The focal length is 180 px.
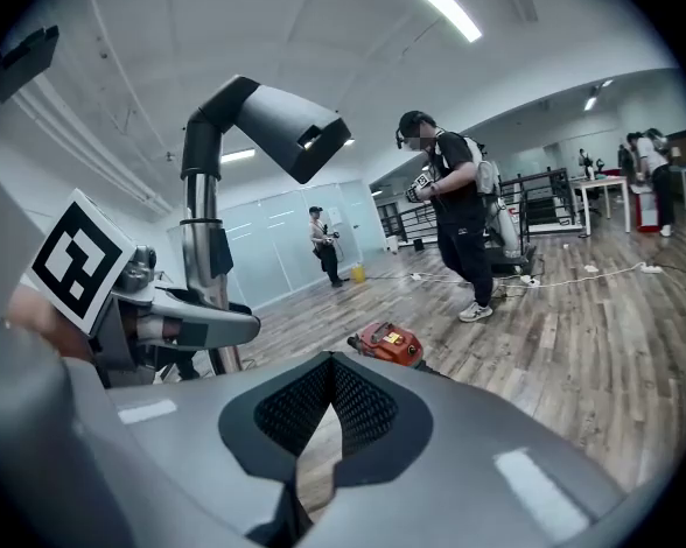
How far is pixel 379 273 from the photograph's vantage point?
11.483 feet

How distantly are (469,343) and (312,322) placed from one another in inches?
70.65

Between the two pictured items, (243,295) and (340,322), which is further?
(243,295)

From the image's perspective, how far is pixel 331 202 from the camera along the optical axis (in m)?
4.65

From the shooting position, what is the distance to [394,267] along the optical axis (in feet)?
11.59

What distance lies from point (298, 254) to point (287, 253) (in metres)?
0.26

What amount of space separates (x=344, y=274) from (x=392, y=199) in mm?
3676

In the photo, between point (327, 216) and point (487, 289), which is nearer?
point (487, 289)

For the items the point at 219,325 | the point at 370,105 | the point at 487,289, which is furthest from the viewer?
the point at 370,105

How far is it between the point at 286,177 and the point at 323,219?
1.44 m

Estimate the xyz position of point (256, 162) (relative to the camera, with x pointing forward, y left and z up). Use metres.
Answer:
(3.564, 2.080, 2.681)

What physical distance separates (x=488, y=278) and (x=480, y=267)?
0.12 metres

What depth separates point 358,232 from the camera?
512.4cm

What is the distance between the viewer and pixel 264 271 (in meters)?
3.88

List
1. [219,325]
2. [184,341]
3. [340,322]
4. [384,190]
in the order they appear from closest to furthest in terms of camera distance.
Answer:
[184,341]
[219,325]
[340,322]
[384,190]

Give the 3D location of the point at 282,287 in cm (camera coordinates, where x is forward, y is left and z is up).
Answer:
(412.0, 143.9, -32.8)

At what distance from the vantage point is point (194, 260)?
0.449ft

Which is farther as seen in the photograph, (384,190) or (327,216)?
(384,190)

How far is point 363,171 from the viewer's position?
16.409ft

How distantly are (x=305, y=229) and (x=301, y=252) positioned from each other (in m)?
0.60

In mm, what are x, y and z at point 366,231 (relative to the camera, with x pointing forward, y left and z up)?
(5274, -730, 1290)

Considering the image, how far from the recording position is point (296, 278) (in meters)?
4.28

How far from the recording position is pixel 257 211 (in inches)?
146.95
